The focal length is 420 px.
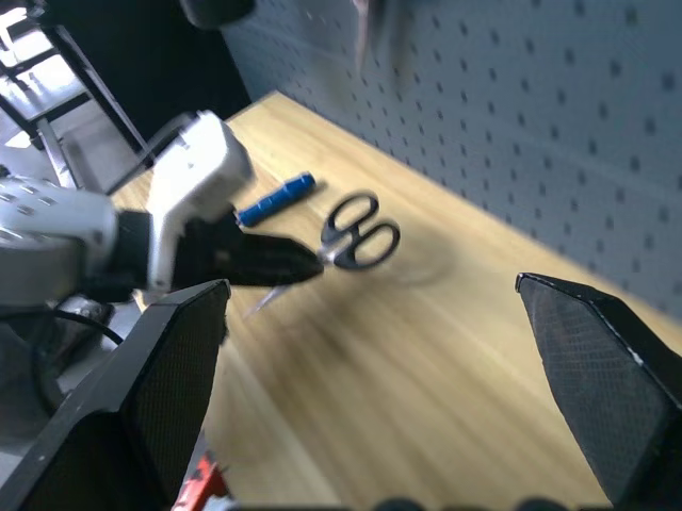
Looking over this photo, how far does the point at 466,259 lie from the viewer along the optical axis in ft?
1.111

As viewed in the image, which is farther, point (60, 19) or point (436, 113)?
point (60, 19)

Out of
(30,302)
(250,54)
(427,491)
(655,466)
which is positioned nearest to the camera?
(655,466)

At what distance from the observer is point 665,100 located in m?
0.193

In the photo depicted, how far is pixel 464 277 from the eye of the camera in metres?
0.330

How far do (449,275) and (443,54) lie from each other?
0.162m

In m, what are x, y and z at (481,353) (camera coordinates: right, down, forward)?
(0.099, 0.066, 0.290)

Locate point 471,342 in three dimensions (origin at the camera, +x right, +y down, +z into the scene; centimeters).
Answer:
(9.4, 6.0, 29.7)

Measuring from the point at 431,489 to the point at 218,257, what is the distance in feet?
0.622

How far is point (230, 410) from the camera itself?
312 millimetres

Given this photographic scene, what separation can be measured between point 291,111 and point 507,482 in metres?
0.477

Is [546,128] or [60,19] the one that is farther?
[60,19]

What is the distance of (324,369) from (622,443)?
256 millimetres

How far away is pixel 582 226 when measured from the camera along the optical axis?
28.3 cm

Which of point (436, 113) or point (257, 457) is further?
point (436, 113)

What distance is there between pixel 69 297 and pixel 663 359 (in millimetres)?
260

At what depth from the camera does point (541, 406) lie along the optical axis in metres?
0.262

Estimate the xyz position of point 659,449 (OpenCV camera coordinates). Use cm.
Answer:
(4.8, 2.9, 6.2)

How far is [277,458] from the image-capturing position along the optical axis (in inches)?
11.11

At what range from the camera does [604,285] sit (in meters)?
0.296

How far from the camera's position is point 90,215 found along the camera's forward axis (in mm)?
225

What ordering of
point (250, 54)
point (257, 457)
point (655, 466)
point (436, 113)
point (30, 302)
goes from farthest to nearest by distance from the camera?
point (250, 54)
point (436, 113)
point (257, 457)
point (30, 302)
point (655, 466)
